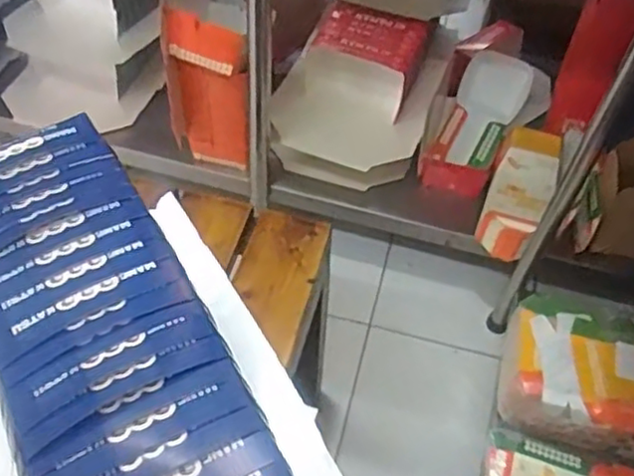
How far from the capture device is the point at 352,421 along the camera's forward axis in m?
1.224

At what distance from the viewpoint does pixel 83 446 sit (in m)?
0.519

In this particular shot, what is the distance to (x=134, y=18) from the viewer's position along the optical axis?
1.367 m

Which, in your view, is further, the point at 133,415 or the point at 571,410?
the point at 571,410

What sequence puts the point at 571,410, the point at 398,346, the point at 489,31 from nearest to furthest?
1. the point at 571,410
2. the point at 398,346
3. the point at 489,31

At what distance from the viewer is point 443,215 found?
1288 mm

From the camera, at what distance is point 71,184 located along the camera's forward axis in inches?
27.36

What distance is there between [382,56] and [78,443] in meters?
0.907

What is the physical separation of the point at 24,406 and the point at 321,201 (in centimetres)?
85.6

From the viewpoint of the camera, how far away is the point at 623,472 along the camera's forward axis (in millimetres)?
1023

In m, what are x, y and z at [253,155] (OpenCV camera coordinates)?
(-0.120, -0.155, 1.272)

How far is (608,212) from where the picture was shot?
117.4 cm

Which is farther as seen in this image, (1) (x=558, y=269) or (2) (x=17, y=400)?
(1) (x=558, y=269)

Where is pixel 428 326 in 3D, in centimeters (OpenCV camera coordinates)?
(22.3, 17.6, 134.6)

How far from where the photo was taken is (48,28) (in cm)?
140.2

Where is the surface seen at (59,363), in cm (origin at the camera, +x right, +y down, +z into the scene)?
(-21.3, 10.4, 55.8)

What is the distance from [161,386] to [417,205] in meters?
0.844

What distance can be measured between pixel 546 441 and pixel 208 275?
0.612 m

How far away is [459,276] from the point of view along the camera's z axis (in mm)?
1491

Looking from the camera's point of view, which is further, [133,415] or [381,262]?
[381,262]

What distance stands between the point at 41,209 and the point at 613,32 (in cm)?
99.1

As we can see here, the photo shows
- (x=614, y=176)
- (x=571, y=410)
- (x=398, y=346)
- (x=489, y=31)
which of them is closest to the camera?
(x=571, y=410)

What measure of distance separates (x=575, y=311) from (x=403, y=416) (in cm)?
36.6
